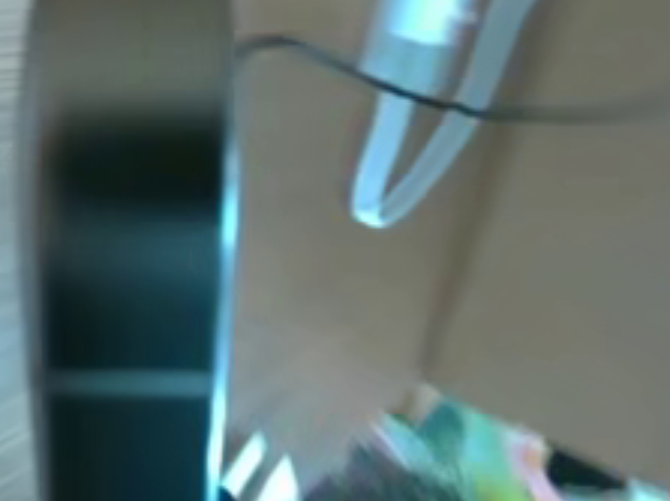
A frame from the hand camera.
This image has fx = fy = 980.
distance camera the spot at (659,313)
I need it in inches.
37.1
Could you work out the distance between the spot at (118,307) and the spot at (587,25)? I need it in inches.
35.8
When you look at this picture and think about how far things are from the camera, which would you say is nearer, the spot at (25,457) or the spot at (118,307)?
spot at (118,307)
